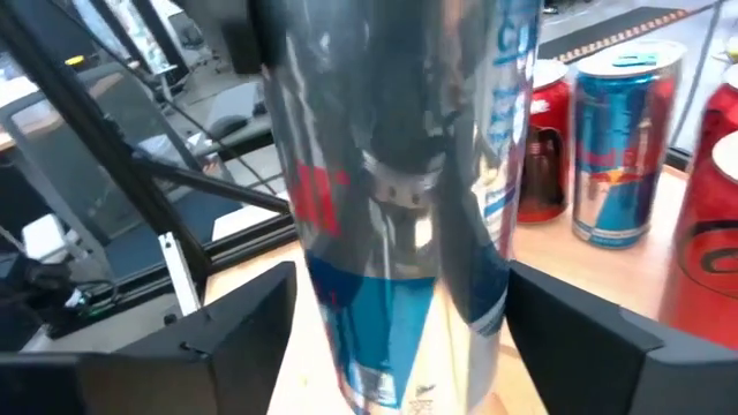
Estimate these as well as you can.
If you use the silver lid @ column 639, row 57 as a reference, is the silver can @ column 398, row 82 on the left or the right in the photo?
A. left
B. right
A
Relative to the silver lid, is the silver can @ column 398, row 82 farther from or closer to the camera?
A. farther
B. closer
B
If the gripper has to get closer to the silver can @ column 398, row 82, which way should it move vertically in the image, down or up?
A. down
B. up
B
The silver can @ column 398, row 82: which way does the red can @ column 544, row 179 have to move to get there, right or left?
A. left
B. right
A
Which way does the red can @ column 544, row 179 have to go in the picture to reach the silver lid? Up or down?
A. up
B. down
A
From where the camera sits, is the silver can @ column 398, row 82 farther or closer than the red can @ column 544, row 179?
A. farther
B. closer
B
